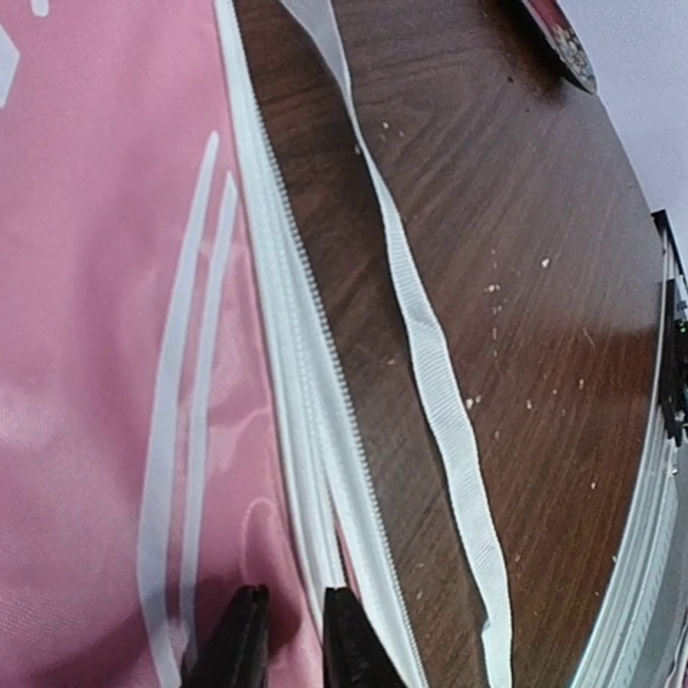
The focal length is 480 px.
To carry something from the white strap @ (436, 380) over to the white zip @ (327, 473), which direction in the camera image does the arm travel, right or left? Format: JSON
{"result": "left"}
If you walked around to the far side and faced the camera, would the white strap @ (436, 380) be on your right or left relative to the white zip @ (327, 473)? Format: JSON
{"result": "left"}
